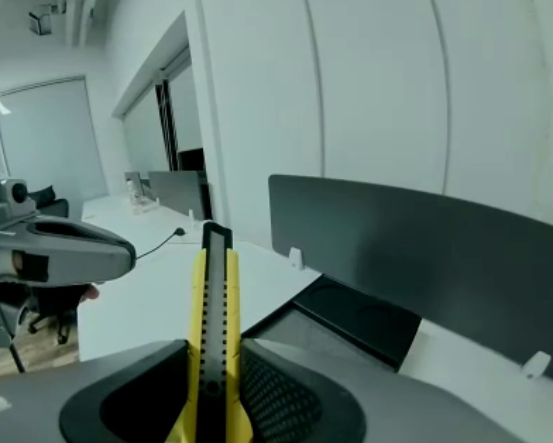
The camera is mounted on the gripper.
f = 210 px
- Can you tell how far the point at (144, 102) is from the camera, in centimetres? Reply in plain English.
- Somewhere near 160.3 cm.
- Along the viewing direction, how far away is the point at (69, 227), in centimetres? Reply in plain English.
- 12.7 cm, roughly.
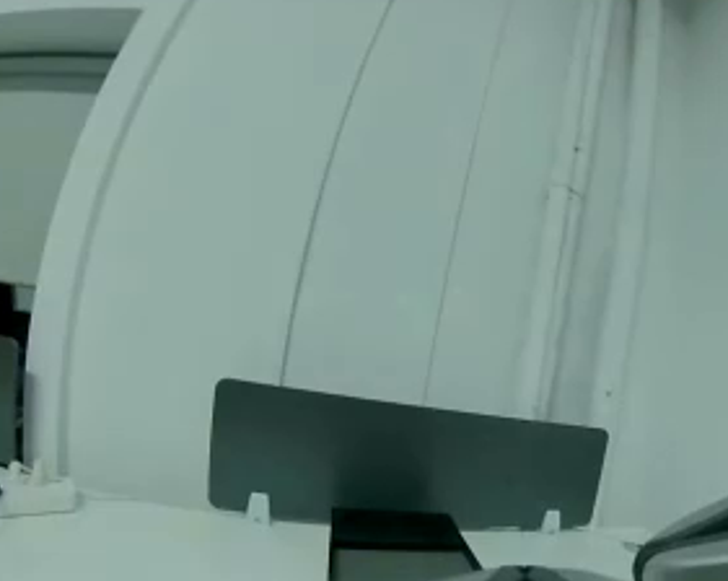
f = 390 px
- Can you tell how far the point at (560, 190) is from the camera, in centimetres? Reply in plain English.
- Somewhere near 83.1 cm.
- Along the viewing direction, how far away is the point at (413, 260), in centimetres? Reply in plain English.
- 87.9 cm, roughly.
